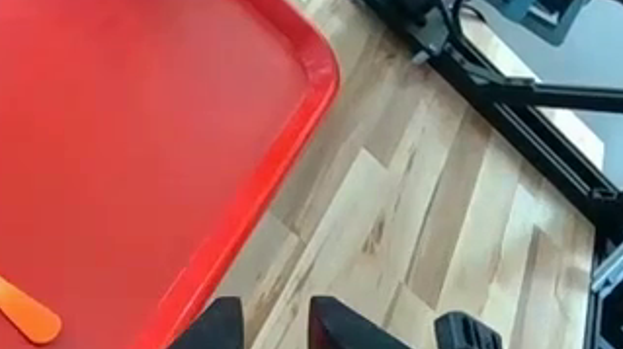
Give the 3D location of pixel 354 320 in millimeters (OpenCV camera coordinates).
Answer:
(6, 22, 96)

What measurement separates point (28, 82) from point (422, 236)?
0.377 m

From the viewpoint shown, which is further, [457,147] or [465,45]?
[465,45]

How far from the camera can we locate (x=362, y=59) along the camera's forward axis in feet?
2.302

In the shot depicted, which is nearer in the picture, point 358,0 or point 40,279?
point 40,279

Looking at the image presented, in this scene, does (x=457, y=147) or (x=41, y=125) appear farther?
(x=457, y=147)

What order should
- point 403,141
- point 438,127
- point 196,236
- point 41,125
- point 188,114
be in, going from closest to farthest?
point 41,125, point 196,236, point 188,114, point 403,141, point 438,127

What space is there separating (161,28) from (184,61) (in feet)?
0.114

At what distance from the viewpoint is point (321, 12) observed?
2.285 feet

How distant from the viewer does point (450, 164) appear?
0.705 metres

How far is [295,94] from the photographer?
60.0 cm

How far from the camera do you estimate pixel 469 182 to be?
71.0 centimetres

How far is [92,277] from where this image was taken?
38.2 centimetres

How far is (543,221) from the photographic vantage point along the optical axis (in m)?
0.770

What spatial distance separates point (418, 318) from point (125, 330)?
0.273 m

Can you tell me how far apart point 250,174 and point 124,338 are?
0.600ft

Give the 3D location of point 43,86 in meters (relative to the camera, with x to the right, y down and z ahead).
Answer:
(-0.189, -0.063, 0.431)

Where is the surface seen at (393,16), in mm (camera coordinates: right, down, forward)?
(90, -179, 755)

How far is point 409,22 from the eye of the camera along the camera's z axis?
0.760 m

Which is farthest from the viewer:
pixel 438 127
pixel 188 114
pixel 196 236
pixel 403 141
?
pixel 438 127

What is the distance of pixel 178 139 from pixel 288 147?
9.9 centimetres

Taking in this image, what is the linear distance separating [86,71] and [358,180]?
26.3 centimetres

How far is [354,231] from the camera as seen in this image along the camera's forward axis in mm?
559
